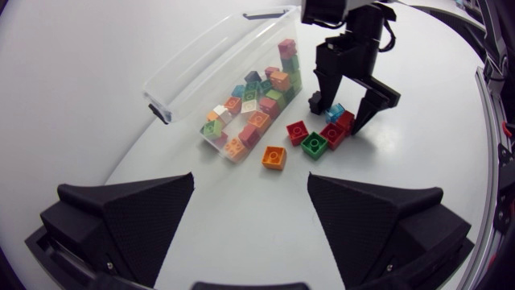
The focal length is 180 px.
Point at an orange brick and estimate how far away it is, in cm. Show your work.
Position in the image: (274, 157)
Opposite edges: (272, 169), (275, 146)
Span in pixels = sqrt((275 - 272)^2 + (169 - 146)^2) = 23 px
Actual span ≈ 3.8 cm
Depth = focal length * actual span / span in pixels = 180 * 3.8 / 23 = 29.7 cm
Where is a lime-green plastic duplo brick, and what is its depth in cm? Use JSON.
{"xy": [274, 93], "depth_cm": 32.1}
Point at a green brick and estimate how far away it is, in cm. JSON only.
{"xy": [314, 144], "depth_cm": 28.5}
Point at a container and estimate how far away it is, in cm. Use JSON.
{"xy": [226, 85], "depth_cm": 22.8}
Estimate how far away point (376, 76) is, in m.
0.32
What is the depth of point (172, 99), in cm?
34.0
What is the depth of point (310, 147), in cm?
28.6
